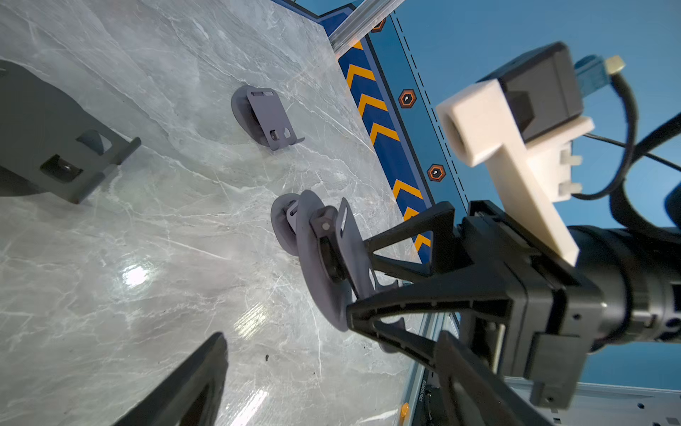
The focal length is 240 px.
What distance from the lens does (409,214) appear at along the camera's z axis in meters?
0.69

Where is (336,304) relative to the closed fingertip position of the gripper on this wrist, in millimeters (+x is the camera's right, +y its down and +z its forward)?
(2, 2, 45)

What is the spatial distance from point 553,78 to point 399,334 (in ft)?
0.44

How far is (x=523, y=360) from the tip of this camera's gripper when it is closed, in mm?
89

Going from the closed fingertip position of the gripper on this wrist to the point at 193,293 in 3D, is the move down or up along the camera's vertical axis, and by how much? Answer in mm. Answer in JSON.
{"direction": "down", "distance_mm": 20}

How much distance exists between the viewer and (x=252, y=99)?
0.31 metres

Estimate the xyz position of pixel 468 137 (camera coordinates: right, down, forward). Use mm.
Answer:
(63, -31, 110)

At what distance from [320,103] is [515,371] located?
1.529 feet

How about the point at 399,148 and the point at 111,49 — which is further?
the point at 399,148

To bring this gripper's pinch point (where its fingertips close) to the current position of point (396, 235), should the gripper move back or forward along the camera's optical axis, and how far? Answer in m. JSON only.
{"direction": "forward", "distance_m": 0.089}

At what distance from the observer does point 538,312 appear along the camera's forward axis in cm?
9.9

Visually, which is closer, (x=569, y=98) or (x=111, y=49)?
(x=569, y=98)

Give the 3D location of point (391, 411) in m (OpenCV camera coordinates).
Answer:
(0.092, 0.298, 0.374)

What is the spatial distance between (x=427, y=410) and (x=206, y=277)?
1.548 feet

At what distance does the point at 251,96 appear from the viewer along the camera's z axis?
1.013 ft

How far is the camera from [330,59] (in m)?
0.57

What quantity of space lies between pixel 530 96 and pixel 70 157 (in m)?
0.27

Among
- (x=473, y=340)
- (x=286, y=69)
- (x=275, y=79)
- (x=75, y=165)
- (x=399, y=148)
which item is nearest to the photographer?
(x=473, y=340)

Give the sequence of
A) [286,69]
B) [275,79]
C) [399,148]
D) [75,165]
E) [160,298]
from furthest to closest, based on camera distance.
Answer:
[399,148]
[286,69]
[275,79]
[160,298]
[75,165]

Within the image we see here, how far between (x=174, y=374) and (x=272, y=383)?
21.2 cm

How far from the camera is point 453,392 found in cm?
8.8

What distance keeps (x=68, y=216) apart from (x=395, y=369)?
0.46 m

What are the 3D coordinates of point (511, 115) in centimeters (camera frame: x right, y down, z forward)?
(7.9, -3.9, 10.5)

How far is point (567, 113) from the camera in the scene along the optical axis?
3.99 inches

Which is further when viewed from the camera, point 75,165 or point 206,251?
point 206,251

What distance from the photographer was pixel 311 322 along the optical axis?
0.30 metres

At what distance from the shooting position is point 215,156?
10.57 inches
